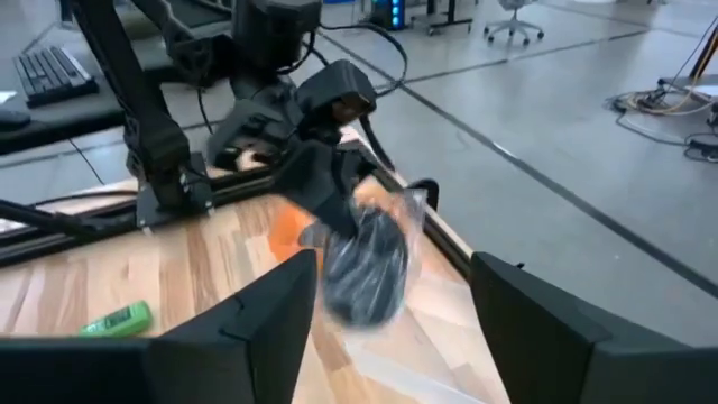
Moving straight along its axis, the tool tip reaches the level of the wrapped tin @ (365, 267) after 16cm.
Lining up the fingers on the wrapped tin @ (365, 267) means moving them 1cm to the left and 9cm down.
